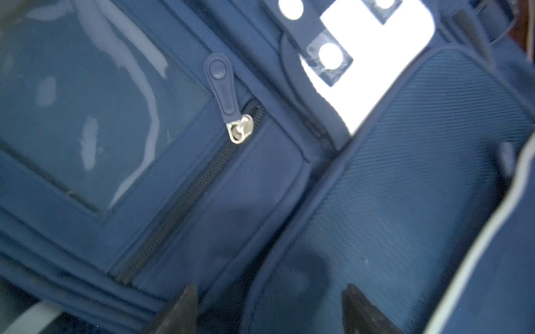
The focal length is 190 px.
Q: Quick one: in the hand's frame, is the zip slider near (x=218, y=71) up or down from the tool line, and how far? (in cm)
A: Move 8.8 cm up.
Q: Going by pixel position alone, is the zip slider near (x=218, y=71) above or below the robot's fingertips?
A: The zip slider near (x=218, y=71) appears above the robot's fingertips in the photo.
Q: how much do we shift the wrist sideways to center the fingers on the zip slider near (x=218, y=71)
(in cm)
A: Probably 2.6 cm left.
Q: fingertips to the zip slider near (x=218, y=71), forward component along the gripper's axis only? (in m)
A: 0.053 m in the pointing direction.
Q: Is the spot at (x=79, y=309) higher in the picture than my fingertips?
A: No.
